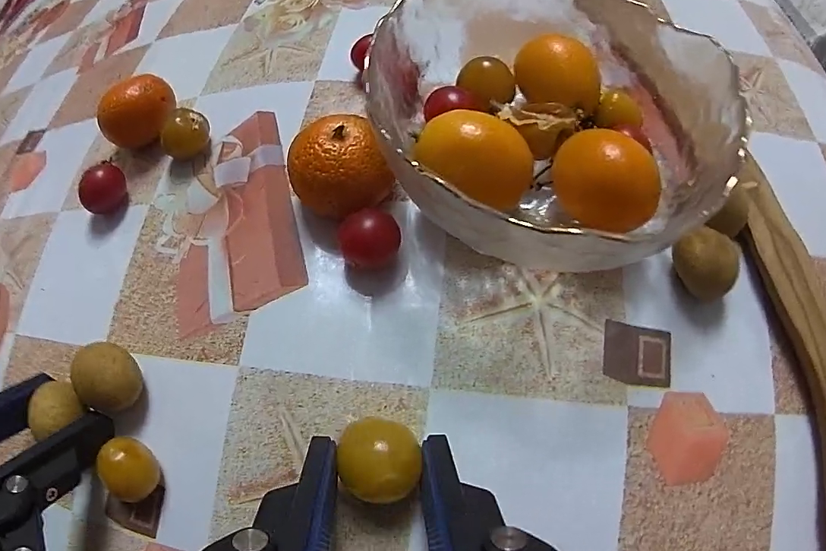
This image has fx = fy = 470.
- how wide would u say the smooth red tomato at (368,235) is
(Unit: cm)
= 2.0
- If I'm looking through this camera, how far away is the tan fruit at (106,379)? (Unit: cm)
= 13.7
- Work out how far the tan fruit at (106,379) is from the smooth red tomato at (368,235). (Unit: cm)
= 9.9
